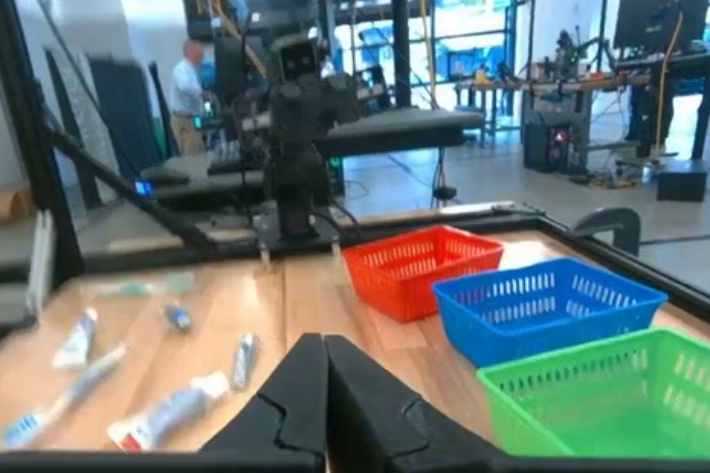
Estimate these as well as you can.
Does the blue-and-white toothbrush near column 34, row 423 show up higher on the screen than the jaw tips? No.
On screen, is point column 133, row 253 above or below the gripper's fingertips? Point column 133, row 253 appears above the gripper's fingertips in the image.
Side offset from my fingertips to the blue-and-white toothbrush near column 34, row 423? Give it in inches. Just about 8.3 in to the left.
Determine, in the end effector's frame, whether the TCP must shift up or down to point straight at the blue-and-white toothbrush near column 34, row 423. It's down in the gripper's frame.
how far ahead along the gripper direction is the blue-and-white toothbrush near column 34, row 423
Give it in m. Around 0.233 m forward.
